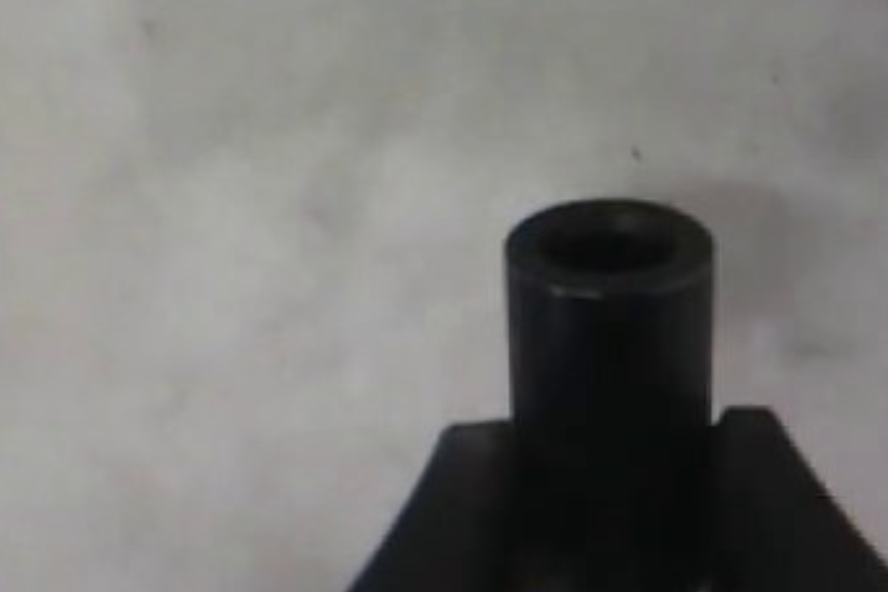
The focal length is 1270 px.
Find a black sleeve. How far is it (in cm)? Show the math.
Position in the image: (608, 398)
Endpoints: (510, 414), (710, 414)
Size in the image = 710 - 510 = 200 px
Real size ~ 1.7 cm
Distance from the camera = focal length * real size / size in the image = 1270 * 1.7 / 200 = 10.8 cm
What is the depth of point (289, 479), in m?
0.15
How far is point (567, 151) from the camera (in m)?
0.13
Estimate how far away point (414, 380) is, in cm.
14.4
